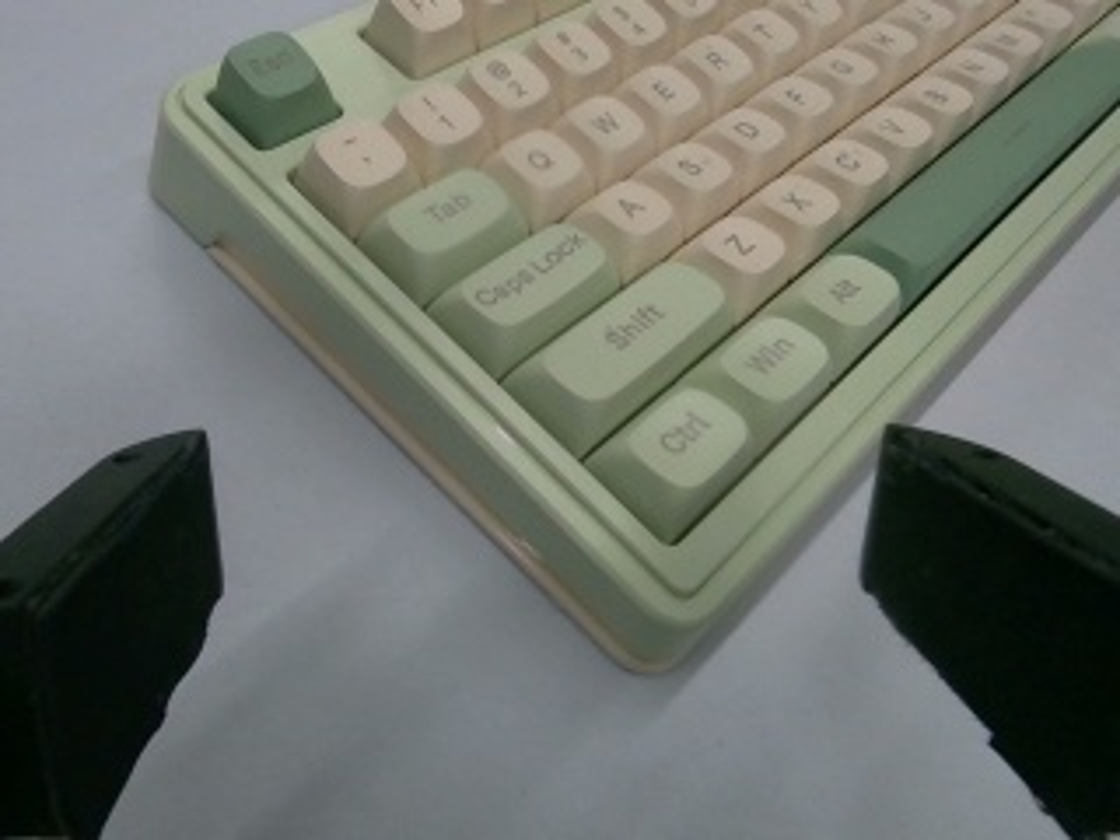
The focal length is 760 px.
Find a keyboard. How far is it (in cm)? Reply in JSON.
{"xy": [635, 232], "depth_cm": 13.7}
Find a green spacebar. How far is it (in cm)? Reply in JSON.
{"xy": [918, 236], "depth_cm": 14.5}
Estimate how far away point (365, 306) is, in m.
0.130
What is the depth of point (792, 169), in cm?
15.6
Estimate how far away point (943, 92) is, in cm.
17.1
